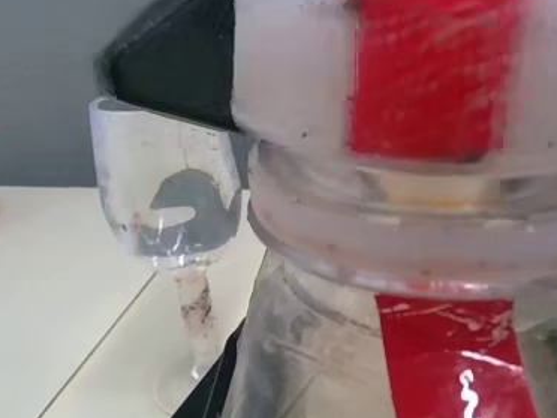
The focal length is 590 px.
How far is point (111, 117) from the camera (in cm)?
25.9
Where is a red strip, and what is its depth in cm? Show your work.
Pixel: (440, 21)
Endpoints: (357, 57), (511, 63)
Size in the image = √((511 - 357)² + (63 - 57)²) = 154 px
True size ≈ 1.5 cm
Depth = focal length · true size / size in the image = 590 · 1.5 / 154 = 5.7 cm
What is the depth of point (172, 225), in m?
0.283
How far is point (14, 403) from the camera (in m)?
0.345
